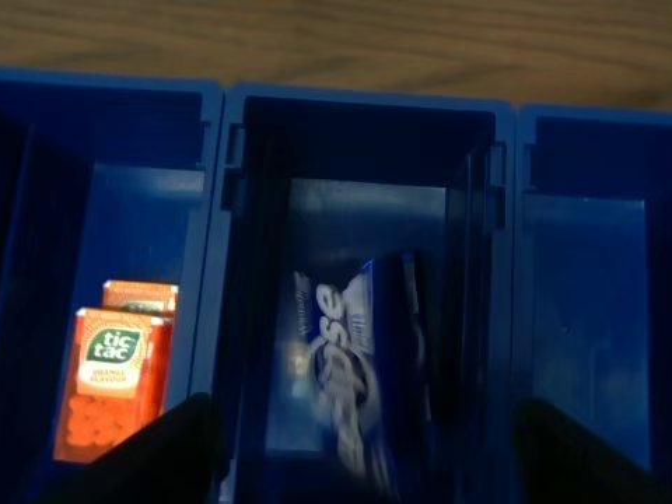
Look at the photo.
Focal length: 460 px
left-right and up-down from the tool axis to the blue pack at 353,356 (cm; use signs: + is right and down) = -0.9, 5.0
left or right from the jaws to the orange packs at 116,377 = left
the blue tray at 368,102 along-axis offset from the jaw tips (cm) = 9.8
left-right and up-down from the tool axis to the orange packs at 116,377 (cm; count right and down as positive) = -11.0, 6.3
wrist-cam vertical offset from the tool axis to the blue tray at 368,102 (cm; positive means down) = -4.4
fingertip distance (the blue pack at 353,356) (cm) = 8.8
